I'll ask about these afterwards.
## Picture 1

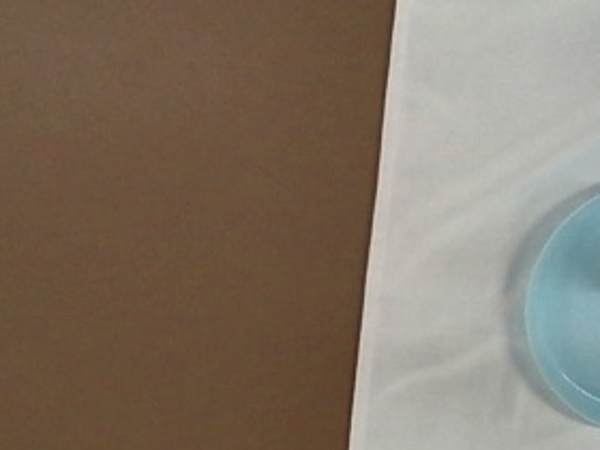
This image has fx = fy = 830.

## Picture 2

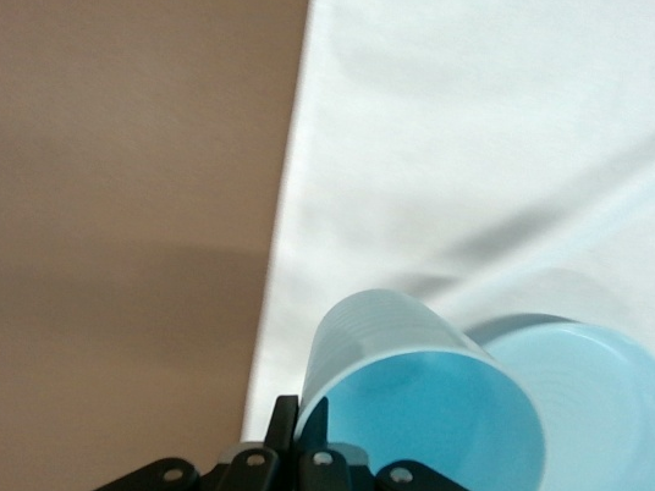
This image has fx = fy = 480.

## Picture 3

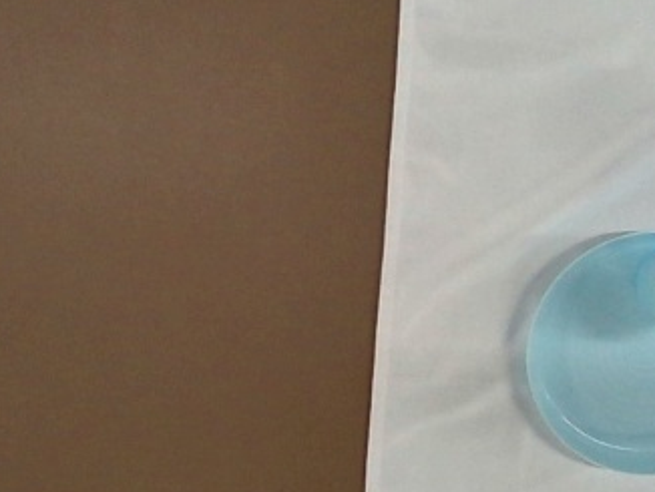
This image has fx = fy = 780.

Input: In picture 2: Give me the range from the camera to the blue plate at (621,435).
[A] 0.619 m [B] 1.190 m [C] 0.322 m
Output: C
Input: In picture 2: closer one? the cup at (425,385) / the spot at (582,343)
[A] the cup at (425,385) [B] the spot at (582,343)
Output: A
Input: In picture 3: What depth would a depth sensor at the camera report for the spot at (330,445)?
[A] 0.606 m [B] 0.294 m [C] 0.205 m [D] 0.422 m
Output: A
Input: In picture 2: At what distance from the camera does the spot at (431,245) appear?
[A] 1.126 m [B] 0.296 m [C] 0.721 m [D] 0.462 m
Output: B
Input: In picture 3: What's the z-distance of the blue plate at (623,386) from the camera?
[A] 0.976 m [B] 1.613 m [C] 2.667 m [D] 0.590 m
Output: D
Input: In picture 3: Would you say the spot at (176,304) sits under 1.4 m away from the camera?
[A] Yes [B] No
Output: A
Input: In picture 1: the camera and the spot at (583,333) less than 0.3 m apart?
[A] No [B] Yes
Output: A
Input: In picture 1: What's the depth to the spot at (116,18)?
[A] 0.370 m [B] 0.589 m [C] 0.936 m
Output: B
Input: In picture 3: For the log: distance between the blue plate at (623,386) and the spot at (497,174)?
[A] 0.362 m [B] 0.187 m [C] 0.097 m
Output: B
